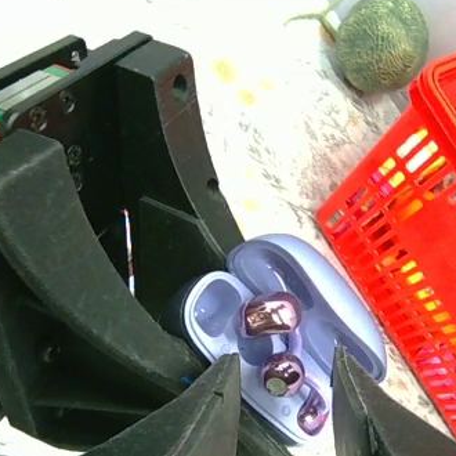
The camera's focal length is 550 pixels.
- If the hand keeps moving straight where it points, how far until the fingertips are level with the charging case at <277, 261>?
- Roughly 26 millimetres ahead of the tips.
